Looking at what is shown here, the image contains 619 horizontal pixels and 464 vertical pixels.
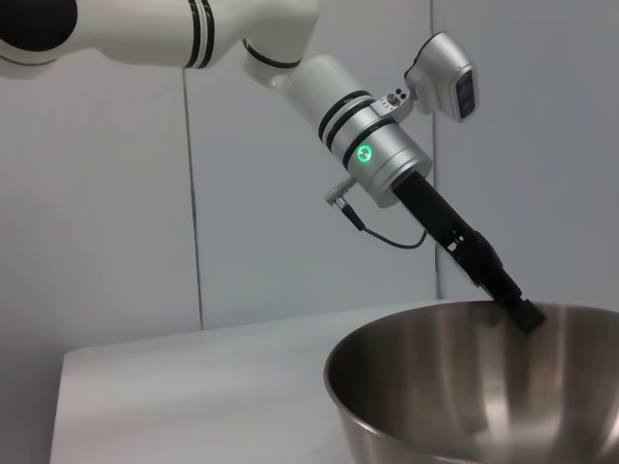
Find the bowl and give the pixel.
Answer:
(464, 388)

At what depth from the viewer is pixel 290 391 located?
1.997 feet

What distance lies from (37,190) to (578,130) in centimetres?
69.1

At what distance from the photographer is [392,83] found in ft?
3.071

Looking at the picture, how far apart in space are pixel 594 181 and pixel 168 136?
55.7 cm

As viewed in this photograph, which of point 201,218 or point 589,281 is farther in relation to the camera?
point 201,218

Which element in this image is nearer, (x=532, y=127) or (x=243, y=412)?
(x=243, y=412)

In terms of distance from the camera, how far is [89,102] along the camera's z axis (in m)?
0.793

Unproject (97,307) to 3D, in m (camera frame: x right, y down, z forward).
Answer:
(-0.305, 0.104, 0.822)

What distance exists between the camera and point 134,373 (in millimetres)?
701

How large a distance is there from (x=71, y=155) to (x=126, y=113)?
0.302 ft

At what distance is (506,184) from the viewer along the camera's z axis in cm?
83.7

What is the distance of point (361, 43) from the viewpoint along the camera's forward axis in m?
0.913

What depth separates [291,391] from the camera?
61.2 cm

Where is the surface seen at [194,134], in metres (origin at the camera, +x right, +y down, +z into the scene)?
(-0.174, -0.142, 0.842)

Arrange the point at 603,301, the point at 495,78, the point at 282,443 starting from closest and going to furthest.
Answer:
the point at 282,443, the point at 603,301, the point at 495,78

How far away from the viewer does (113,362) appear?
751 mm

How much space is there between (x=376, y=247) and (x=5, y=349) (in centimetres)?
55.8
